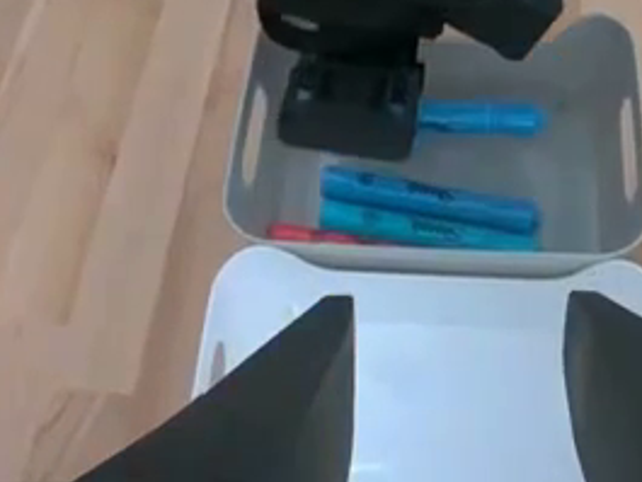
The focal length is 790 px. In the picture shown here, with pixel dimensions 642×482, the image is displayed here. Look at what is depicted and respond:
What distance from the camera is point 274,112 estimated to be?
0.427m

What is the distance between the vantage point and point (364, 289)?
15.05 inches

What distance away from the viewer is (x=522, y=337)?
0.396m

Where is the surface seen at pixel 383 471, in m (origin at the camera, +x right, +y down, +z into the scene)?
(0.031, 0.110, 0.382)

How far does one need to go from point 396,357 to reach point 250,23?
248 millimetres

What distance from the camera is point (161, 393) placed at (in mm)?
419

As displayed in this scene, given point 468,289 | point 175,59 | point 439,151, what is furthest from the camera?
point 175,59

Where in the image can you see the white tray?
(446,454)

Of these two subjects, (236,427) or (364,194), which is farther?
(364,194)

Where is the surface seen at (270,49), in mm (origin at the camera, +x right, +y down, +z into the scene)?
(-26, -101, 412)

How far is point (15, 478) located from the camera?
412 millimetres

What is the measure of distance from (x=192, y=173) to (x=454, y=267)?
190 mm

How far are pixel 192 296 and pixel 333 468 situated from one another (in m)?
0.364

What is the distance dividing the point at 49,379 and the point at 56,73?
0.204m

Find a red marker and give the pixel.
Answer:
[313, 236]

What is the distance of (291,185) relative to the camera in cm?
45.0

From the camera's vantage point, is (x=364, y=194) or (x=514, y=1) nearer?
(x=514, y=1)

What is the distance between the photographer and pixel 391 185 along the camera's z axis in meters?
0.428

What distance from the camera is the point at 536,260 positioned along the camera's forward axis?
33.7 cm
